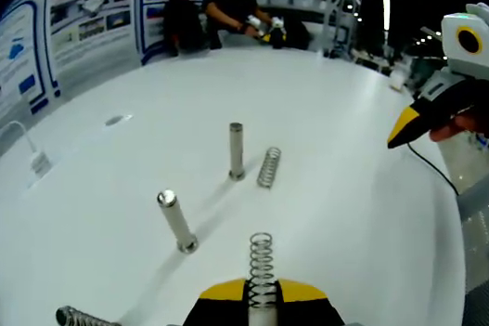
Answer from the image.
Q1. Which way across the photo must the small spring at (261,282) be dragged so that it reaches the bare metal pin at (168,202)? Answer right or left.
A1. left

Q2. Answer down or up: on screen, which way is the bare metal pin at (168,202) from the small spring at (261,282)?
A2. up

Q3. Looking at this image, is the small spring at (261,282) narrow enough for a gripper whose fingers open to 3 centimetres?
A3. Yes

